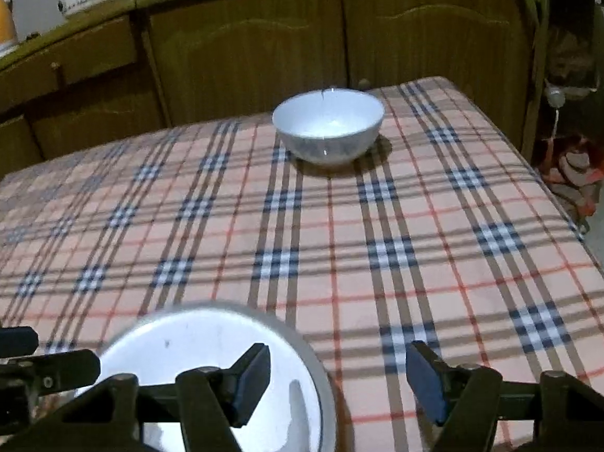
Where in the image can you see a white bowl?
(x=328, y=126)
